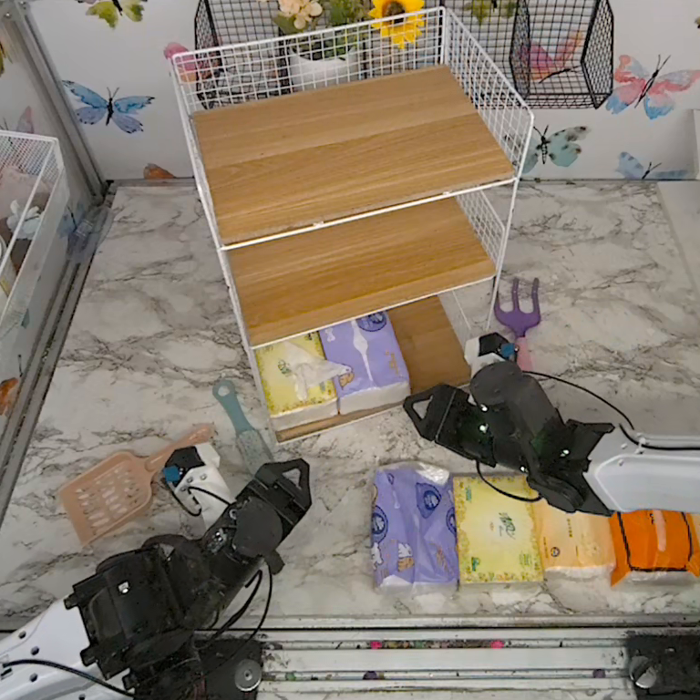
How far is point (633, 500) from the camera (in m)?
0.612
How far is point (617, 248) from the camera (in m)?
1.141
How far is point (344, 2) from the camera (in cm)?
88.2
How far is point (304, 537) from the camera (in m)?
0.855
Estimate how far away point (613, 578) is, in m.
0.798
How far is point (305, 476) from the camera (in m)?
0.774
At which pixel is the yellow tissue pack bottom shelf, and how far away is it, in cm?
(298, 374), 90.9 cm
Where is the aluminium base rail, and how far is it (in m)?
(581, 679), 0.758 m
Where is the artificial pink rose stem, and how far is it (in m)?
(7, 198), 0.800 m
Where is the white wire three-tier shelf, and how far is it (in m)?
(365, 171), 0.672 m
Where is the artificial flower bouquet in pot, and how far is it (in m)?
(326, 8), 0.869 m
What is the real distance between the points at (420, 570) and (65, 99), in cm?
89.0
